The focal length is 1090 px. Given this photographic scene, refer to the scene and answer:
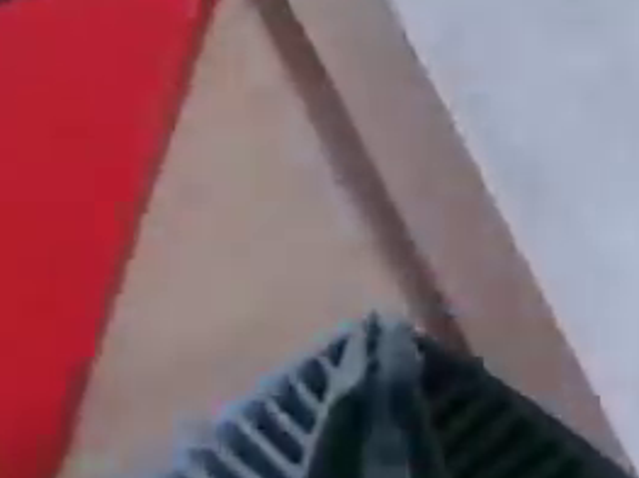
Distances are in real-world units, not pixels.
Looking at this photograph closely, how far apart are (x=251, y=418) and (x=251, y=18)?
4.5 cm

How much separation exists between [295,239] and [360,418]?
21mm

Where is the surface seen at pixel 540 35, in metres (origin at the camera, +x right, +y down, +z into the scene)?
(0.026, -0.024, 0.124)

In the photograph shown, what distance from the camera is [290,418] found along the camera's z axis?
10.7cm

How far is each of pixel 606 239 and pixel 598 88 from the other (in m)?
0.02

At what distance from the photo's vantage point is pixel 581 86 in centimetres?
12.4

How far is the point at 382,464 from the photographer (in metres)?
0.12

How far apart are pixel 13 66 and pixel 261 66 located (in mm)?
26

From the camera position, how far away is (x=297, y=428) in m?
0.11

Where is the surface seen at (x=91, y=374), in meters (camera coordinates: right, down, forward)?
(-0.025, 0.015, 0.125)

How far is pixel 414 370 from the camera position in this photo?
0.377 feet

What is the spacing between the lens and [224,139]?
0.408 ft

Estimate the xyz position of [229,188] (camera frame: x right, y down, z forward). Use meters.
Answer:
(-0.010, -0.006, 0.124)

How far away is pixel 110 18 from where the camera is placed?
11.9 centimetres

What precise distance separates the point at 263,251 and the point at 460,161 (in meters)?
0.02

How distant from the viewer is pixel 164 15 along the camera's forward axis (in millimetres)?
119

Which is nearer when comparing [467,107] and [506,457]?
[506,457]

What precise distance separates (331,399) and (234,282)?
2.1cm

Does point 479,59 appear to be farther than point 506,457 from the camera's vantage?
Yes

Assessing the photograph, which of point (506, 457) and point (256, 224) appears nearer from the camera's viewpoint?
point (506, 457)

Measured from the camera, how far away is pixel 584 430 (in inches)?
4.62
